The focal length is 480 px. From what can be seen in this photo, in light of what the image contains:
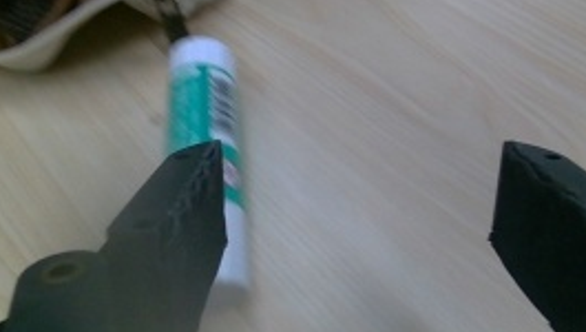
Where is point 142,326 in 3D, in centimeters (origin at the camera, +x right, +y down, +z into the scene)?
(-2.2, 2.3, 7.2)

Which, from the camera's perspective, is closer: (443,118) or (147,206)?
(147,206)

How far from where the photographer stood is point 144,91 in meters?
0.207

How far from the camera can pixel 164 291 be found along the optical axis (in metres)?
0.071

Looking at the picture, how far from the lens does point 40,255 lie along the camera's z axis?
16.9 cm

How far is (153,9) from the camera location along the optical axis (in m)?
0.215

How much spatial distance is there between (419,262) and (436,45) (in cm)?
10.5

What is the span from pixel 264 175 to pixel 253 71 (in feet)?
0.177

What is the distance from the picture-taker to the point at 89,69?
216mm

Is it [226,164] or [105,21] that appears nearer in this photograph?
[226,164]

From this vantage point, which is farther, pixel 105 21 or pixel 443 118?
pixel 105 21

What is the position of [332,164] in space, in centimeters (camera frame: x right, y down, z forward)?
(1.5, -0.1, 18.4)

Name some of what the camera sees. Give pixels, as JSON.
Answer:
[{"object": "tube", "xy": [206, 131]}]

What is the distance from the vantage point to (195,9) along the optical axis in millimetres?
234

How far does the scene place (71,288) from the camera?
6.4cm

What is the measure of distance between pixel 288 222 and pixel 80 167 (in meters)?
0.084

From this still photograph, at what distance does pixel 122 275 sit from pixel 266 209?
105mm

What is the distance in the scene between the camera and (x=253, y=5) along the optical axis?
0.236 m
